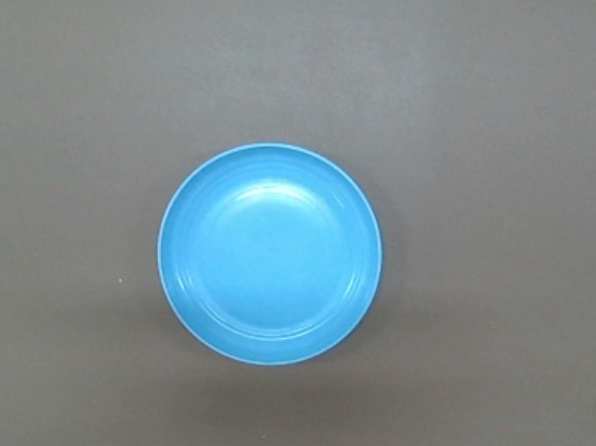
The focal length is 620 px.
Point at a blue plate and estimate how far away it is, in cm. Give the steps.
Position in the image: (268, 249)
Endpoints: (158, 254), (381, 254)
Size in the image = 381 - 158 = 223 px
True size ≈ 19.6 cm
Distance = focal length × true size / size in the image = 620 × 19.6 / 223 = 54.5 cm
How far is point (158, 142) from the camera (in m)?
0.549
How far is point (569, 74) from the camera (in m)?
0.541
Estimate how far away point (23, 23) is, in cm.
53.1
